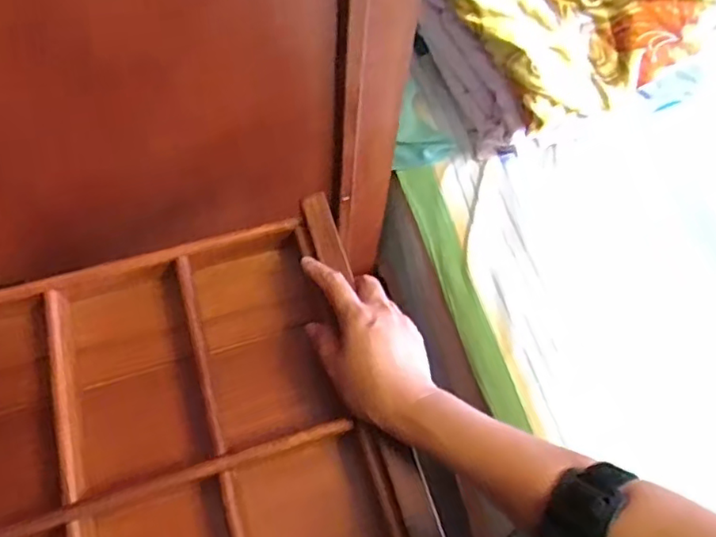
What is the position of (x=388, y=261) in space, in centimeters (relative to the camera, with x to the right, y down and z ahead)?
(5.6, -1.5, 111.4)

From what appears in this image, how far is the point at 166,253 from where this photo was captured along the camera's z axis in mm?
532

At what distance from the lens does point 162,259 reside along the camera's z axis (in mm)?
532

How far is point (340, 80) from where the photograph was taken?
0.505 m

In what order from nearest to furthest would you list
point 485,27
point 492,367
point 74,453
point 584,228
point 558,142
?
point 74,453, point 485,27, point 492,367, point 558,142, point 584,228

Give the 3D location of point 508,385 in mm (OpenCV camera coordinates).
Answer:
(208, 160, 846)

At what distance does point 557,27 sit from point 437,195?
289mm

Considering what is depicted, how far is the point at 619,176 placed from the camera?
1042 millimetres

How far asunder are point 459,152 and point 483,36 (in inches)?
7.89

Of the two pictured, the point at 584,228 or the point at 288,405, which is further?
the point at 584,228

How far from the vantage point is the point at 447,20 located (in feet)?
2.710

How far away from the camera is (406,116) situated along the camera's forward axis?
967mm

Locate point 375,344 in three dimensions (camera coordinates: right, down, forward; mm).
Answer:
(13, 56, 452)

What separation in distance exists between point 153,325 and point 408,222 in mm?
511

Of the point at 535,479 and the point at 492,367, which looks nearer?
the point at 535,479

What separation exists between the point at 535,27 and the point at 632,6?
5.76 inches

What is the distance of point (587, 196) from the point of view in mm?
1101

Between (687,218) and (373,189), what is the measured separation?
591mm

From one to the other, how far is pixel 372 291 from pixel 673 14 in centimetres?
60.8

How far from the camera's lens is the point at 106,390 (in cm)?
55.1

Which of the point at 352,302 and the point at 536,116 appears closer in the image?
the point at 352,302

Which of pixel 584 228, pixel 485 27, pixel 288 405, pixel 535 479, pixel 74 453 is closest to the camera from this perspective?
pixel 535 479

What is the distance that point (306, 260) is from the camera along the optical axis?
20.40 inches
